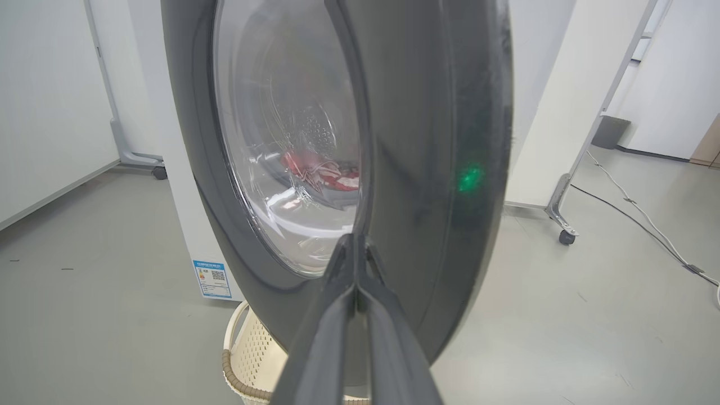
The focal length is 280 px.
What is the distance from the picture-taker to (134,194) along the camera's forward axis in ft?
3.246

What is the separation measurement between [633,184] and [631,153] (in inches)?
43.26

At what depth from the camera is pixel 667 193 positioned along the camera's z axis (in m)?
1.685

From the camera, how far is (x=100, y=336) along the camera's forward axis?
0.536 meters

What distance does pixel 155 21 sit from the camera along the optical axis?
13.75 inches

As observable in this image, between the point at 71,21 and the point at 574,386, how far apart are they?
154.7 cm

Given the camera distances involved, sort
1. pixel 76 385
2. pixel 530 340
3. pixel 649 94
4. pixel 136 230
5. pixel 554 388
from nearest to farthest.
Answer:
pixel 76 385
pixel 554 388
pixel 530 340
pixel 136 230
pixel 649 94

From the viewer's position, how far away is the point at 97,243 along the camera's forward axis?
0.763m

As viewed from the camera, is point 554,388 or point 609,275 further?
point 609,275

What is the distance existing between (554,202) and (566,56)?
1.799 feet

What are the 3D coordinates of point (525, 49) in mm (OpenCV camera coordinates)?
(217, -196, 351)

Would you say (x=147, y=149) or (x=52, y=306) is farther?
(x=147, y=149)

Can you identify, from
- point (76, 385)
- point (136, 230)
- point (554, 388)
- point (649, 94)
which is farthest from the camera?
point (649, 94)

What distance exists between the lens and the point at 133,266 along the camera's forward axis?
704 millimetres

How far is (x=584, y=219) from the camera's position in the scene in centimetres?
122.0

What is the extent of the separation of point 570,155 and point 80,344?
57.92 inches

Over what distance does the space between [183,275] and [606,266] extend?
1306 millimetres

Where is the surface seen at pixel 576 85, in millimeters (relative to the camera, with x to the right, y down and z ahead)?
(709, -373, 875)

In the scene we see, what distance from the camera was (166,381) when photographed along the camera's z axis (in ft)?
1.576

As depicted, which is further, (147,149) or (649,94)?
(649,94)

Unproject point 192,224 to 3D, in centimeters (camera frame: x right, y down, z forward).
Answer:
(-30.7, 4.6, 51.6)

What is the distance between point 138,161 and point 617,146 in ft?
12.187

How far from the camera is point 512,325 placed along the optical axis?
0.663m
